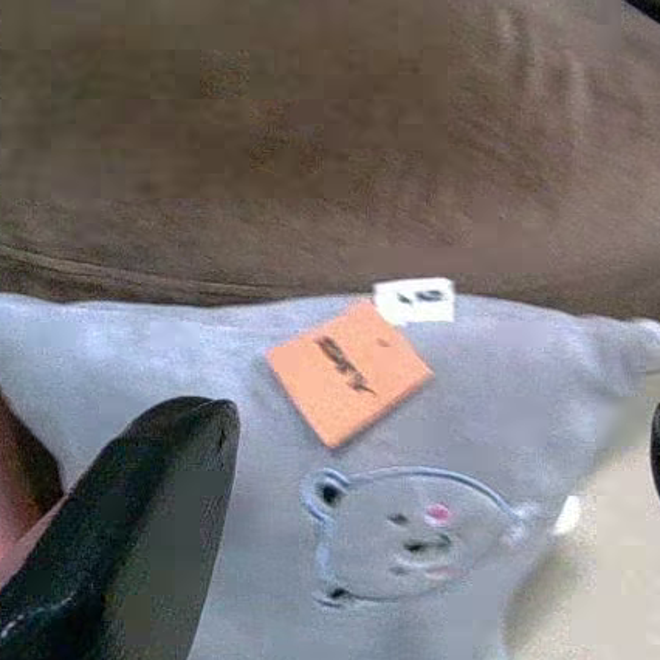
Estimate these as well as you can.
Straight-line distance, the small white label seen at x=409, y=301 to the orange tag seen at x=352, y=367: 3.6 centimetres.
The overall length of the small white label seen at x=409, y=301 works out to 3.2 centimetres.
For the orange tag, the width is 4.7 centimetres.
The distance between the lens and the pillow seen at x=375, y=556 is 25.6 centimetres.
